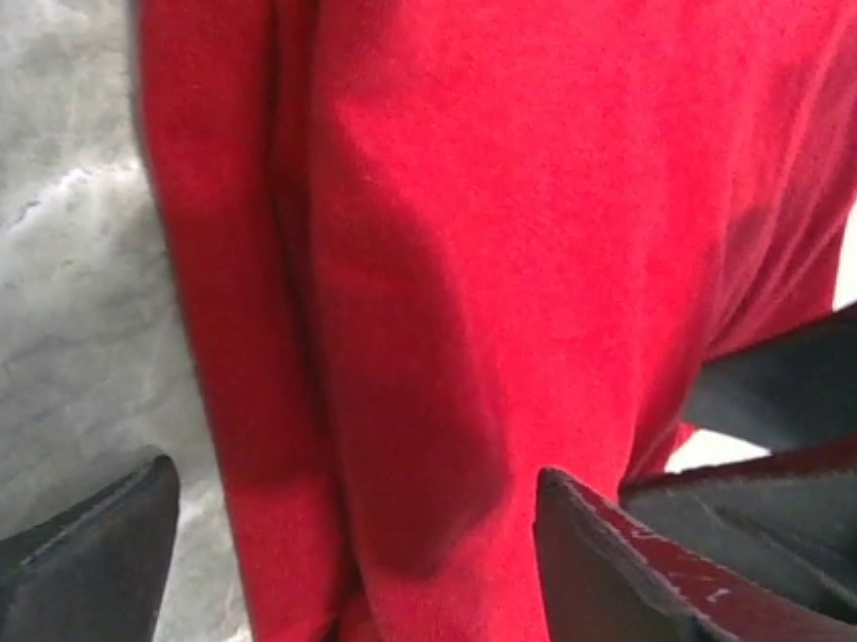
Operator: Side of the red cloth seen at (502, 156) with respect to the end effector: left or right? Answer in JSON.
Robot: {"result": "right"}
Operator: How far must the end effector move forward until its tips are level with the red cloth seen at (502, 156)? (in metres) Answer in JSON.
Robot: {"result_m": 0.047}
